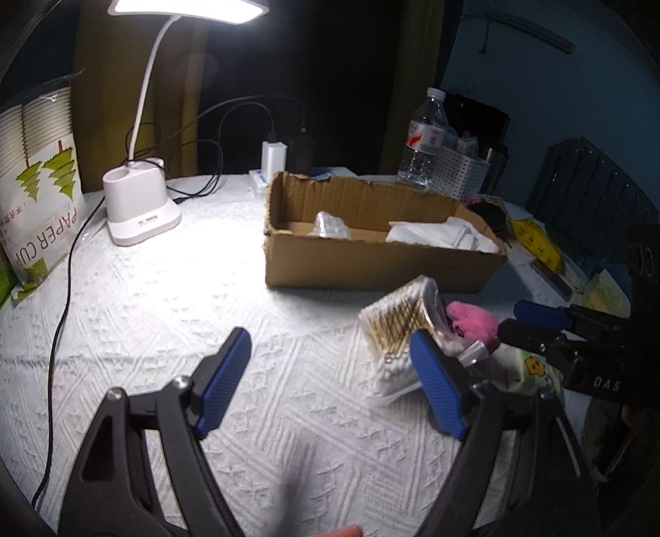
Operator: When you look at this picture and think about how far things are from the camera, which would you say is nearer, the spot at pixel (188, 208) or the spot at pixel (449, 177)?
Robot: The spot at pixel (188, 208).
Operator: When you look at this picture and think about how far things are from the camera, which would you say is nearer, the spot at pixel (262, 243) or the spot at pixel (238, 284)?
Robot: The spot at pixel (238, 284).
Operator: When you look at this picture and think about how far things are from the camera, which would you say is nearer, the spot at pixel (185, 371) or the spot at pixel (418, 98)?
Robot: The spot at pixel (185, 371).
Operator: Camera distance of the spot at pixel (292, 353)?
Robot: 183 mm.
